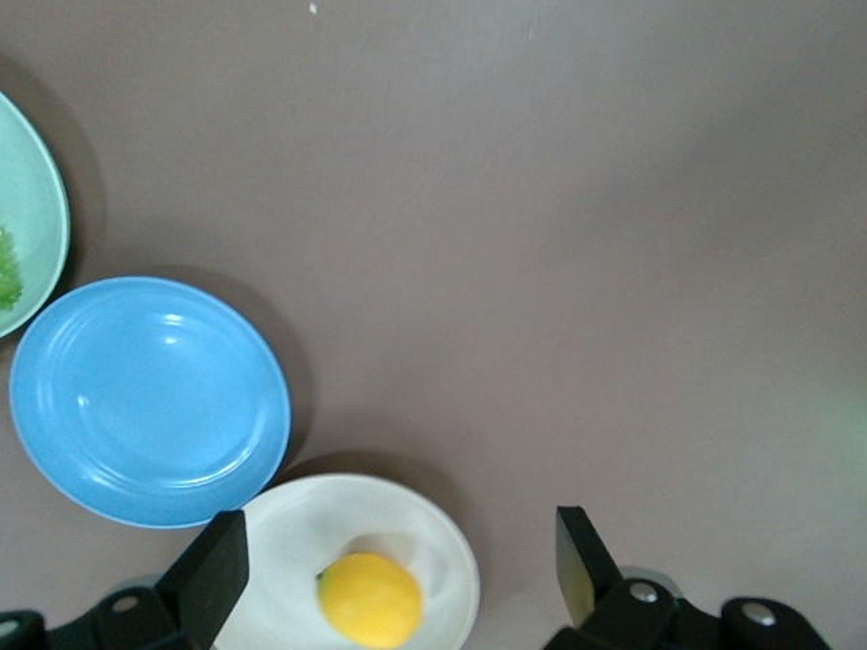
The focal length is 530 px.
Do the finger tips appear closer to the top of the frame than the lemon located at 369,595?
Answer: Yes.
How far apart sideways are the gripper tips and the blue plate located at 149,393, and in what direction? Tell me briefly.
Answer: Best guess: 20.3 cm to the left.
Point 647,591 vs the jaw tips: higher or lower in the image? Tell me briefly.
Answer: In the image, point 647,591 appears lower than the jaw tips.
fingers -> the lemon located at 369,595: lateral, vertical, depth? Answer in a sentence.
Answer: The fingertips need to go 3.7 cm to the left, 16.2 cm down and 20.2 cm forward.
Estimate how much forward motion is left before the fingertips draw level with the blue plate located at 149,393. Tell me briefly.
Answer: 22.9 cm from the fingertips.
